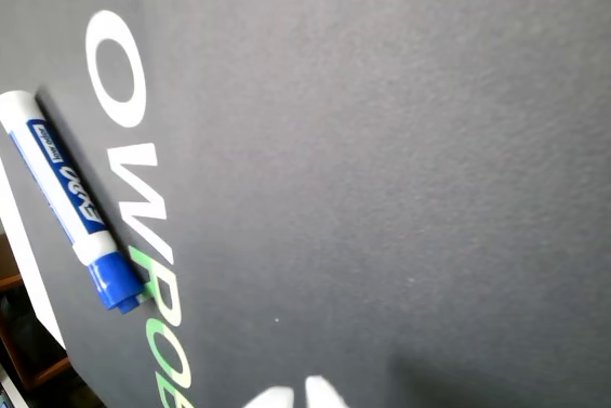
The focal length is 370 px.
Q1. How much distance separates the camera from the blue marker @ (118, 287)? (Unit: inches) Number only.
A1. 6.8

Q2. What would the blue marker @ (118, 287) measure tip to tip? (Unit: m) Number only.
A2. 0.119

